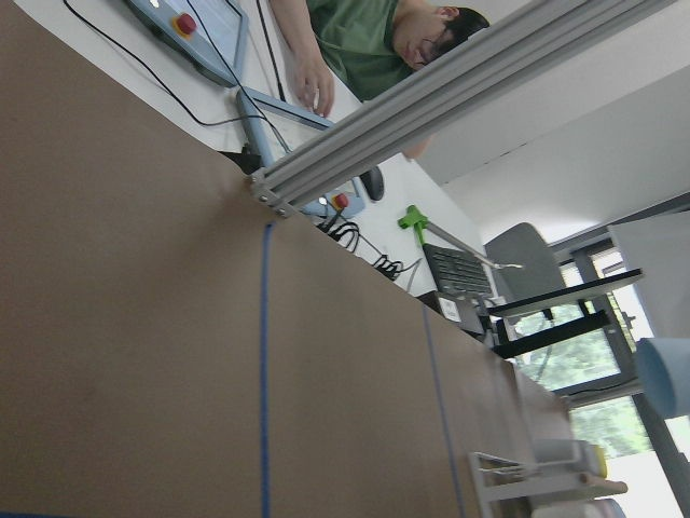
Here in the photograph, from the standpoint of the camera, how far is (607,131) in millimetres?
2268

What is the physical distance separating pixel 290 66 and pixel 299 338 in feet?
2.42

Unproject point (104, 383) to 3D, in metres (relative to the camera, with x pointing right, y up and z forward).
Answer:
(-0.182, -0.092, 0.378)

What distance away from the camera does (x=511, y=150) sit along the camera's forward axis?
92.07 inches

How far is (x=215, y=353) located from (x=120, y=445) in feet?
0.41

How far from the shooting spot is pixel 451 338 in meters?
0.97

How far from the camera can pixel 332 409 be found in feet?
1.93

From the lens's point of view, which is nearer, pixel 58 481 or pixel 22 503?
pixel 22 503

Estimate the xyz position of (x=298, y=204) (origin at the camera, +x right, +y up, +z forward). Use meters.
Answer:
(-0.060, 0.073, 0.638)

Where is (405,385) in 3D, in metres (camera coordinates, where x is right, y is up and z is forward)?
(0.090, -0.186, 0.752)

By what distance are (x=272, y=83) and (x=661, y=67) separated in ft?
6.05

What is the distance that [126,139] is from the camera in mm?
488

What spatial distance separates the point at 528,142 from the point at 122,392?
7.406ft

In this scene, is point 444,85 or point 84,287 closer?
point 84,287

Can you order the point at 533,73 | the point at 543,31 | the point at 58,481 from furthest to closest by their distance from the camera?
the point at 533,73, the point at 543,31, the point at 58,481

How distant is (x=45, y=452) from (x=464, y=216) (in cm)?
161.8

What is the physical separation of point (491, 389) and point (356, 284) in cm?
45.7

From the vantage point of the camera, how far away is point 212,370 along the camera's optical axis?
0.47 meters

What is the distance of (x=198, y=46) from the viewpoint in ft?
2.57

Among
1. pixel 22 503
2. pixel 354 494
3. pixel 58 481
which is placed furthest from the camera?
pixel 354 494

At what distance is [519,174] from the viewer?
2.48m

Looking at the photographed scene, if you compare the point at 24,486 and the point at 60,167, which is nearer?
the point at 24,486

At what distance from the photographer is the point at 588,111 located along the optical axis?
2.17m
